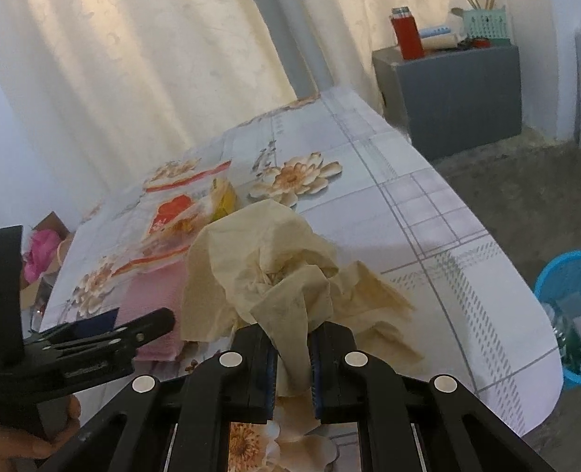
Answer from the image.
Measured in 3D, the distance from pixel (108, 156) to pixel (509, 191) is 1577 mm.
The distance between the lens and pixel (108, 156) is 1088 mm.
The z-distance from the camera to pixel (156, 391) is 63 mm.
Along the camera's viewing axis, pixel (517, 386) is 102 mm out.
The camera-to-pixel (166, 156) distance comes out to 1118 mm.
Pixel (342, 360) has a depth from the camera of 77 mm.
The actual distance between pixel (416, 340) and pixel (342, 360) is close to 94 mm.
